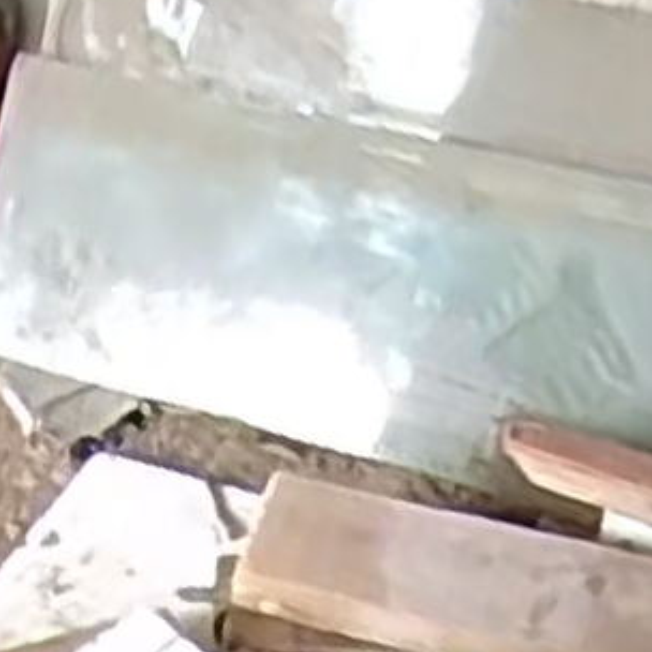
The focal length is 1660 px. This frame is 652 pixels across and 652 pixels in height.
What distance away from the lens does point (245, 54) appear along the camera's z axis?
0.752m

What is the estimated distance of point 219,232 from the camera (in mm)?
744

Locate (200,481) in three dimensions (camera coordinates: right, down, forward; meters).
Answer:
(-0.054, 0.067, 0.711)

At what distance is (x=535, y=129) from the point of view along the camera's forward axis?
2.376 ft

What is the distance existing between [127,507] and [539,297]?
193mm

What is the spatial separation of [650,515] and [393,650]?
109 mm

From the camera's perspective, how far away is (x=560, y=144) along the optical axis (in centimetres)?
72.7

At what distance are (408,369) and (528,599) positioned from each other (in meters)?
0.146

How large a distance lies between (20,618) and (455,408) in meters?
0.202

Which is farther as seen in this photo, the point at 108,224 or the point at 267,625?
the point at 108,224

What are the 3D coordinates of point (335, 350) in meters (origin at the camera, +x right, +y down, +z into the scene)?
(0.004, 0.011, 0.721)

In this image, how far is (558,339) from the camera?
691 mm

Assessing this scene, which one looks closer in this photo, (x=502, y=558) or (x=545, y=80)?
(x=502, y=558)

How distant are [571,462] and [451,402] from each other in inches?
3.50

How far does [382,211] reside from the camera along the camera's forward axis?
722mm

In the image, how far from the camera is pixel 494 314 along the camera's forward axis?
0.701m

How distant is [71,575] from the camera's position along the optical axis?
67.5 centimetres

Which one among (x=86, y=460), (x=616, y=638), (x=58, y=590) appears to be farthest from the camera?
(x=86, y=460)

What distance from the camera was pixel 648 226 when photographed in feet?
2.233

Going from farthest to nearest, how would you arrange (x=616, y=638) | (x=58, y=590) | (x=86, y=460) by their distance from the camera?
1. (x=86, y=460)
2. (x=58, y=590)
3. (x=616, y=638)

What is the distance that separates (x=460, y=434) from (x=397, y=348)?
0.045 m

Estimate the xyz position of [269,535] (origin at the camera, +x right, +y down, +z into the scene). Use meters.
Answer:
(-0.021, 0.077, 0.606)
